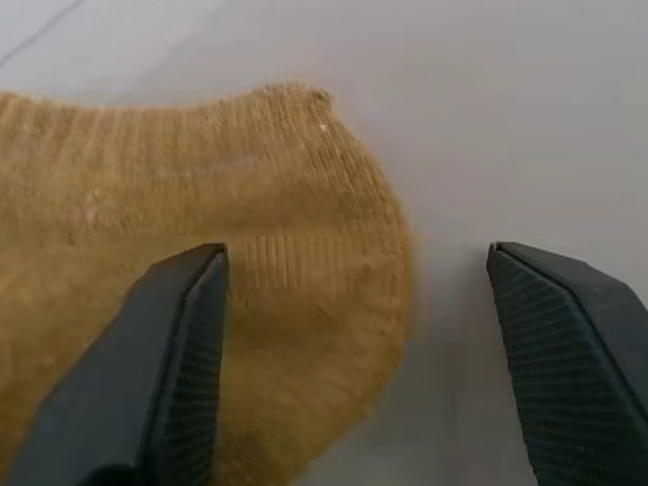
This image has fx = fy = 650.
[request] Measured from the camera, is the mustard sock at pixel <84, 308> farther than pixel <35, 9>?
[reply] no
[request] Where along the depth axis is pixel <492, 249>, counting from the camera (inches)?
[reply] I'd estimate 3.9 in.
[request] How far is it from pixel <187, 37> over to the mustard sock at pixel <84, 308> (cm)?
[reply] Approximately 6.9 cm.
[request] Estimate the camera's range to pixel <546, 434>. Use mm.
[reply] Roughly 82 mm.
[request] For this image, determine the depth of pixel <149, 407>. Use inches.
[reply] It's about 2.4 in away.
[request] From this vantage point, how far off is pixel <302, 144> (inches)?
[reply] 4.4 in or so.
